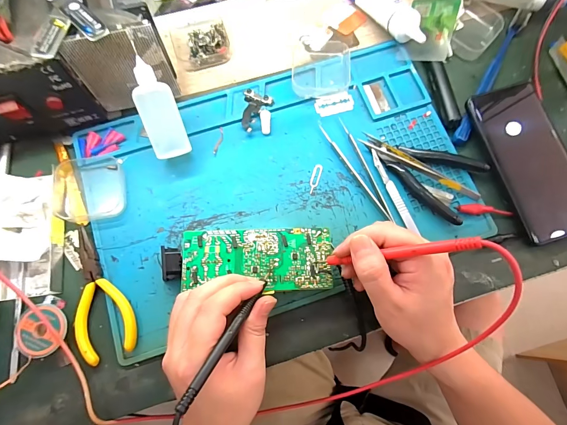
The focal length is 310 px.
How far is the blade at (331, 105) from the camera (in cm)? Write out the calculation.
Edges: (315, 109), (353, 99)
Actual span across the view ≈ 4.4 cm
Apparent span = sqrt((353 - 315)^2 + (109 - 99)^2) = 39 px
Depth = focal length * actual span / apparent span = 310 * 4.4 / 39 = 35.0 cm
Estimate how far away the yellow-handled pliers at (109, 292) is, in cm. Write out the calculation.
Edges: (87, 229), (87, 365)
Actual span across the view ≈ 12.6 cm
Apparent span = 365 - 229 = 136 px
Depth = focal length * actual span / apparent span = 310 * 12.6 / 136 = 28.7 cm
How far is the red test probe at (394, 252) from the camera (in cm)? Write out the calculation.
Edges: (326, 263), (483, 242)
Actual span across the view ≈ 11.9 cm
Apparent span = sqrt((483 - 326)^2 + (263 - 242)^2) = 158 px
Depth = focal length * actual span / apparent span = 310 * 11.9 / 158 = 23.3 cm
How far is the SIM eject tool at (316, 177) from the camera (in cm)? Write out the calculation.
Edges: (319, 164), (310, 194)
Actual span across the view ≈ 3.3 cm
Apparent span = sqrt((319 - 310)^2 + (194 - 164)^2) = 31 px
Depth = focal length * actual span / apparent span = 310 * 3.3 / 31 = 33.0 cm
